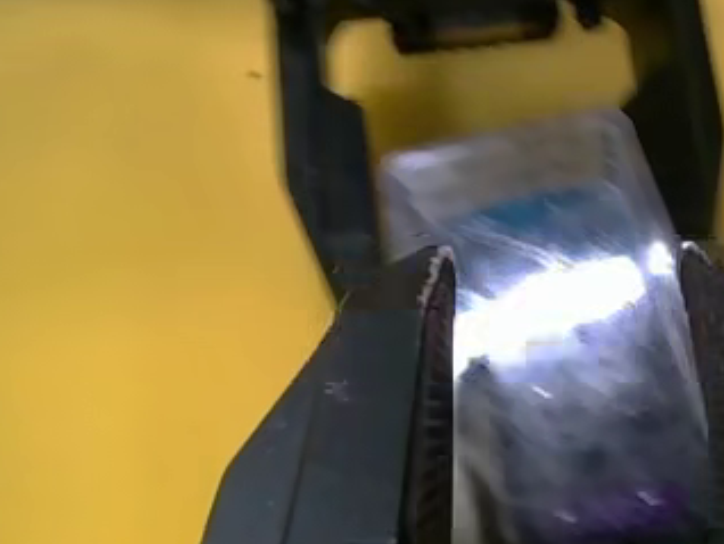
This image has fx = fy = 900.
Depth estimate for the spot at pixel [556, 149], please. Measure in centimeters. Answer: 12.8 centimeters.
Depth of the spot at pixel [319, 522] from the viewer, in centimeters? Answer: 6.3 centimeters.
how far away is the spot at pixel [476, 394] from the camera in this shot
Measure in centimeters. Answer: 11.7 centimeters.
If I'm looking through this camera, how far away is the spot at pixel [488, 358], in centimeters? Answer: 11.9 centimeters.
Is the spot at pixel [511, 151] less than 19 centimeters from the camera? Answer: Yep.
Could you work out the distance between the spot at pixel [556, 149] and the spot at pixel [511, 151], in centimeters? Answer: 0.7 centimeters.
